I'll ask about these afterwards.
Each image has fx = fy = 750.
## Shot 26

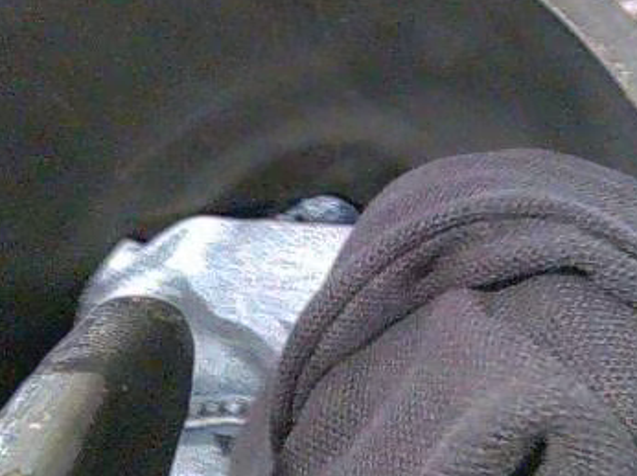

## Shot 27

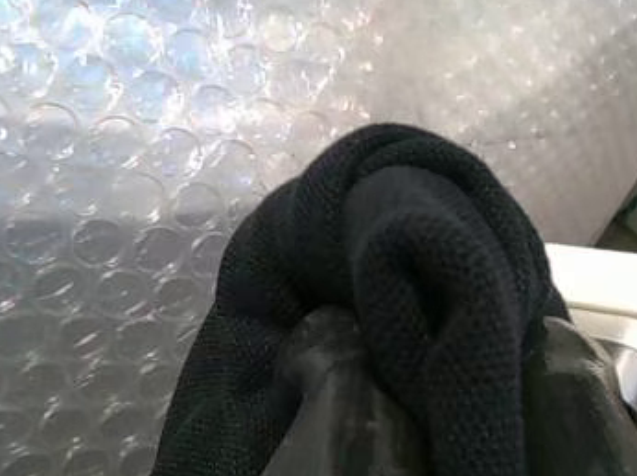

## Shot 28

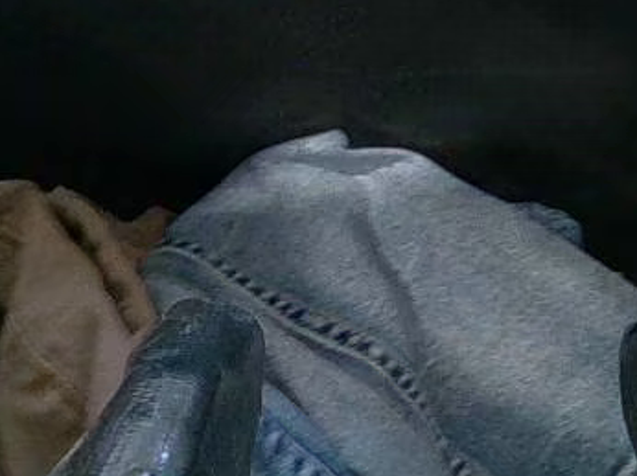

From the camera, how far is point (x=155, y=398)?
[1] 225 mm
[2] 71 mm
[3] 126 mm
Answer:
2
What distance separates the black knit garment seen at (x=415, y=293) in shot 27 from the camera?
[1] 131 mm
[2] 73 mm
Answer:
2
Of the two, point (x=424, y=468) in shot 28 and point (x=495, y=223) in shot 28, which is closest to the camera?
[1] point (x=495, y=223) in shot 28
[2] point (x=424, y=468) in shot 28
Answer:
2
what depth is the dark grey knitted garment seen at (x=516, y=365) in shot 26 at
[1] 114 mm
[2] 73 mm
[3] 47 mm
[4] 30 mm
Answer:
2
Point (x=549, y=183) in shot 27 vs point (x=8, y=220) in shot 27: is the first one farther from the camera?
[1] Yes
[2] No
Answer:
1
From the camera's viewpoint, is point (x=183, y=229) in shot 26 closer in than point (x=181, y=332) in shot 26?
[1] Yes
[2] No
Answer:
2
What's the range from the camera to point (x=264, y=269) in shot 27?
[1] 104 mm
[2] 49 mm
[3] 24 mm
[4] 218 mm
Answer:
1
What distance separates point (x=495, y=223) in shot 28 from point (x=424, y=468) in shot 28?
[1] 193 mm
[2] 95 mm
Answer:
2
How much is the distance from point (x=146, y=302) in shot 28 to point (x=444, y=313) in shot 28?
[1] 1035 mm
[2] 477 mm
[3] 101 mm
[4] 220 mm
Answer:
3
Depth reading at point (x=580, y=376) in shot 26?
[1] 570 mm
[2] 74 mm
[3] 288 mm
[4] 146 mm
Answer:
2
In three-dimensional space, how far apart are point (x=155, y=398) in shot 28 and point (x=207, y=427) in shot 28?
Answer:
6 mm
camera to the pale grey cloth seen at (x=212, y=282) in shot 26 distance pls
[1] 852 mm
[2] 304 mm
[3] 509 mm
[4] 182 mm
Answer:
2
